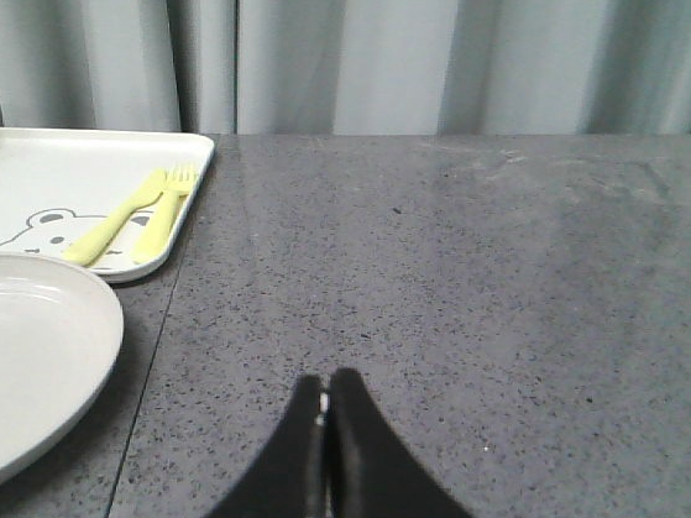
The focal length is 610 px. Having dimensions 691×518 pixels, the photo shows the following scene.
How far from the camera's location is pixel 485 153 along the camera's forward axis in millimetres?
648

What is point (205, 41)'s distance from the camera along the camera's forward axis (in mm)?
626

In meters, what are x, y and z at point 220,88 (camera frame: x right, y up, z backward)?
(-0.135, 0.184, -0.652)

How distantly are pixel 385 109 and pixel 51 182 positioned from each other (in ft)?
1.183

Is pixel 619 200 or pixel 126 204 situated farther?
pixel 619 200

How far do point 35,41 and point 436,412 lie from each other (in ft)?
1.855

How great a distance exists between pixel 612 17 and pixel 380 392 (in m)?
0.535

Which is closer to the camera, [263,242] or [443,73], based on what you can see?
[263,242]

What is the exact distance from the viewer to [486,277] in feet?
1.433

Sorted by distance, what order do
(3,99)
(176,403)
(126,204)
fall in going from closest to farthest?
1. (176,403)
2. (126,204)
3. (3,99)

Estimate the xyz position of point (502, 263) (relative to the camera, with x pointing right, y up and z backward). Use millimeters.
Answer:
(116, -4, -455)

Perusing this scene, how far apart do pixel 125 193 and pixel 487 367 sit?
34.0 centimetres

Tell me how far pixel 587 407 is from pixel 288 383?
0.522 ft

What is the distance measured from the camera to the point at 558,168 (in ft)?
2.041

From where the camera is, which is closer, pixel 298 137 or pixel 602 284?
pixel 602 284

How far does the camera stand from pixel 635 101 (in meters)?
0.730

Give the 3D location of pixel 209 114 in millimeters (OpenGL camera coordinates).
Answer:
(-151, 160, -668)

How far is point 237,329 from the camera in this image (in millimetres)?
371

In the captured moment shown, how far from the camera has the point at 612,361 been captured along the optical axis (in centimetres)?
36.3

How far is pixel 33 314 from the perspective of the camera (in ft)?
1.201

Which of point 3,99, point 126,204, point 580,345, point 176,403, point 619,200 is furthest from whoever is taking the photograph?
point 3,99

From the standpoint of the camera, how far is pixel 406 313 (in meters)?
0.395

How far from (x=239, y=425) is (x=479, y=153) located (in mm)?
438
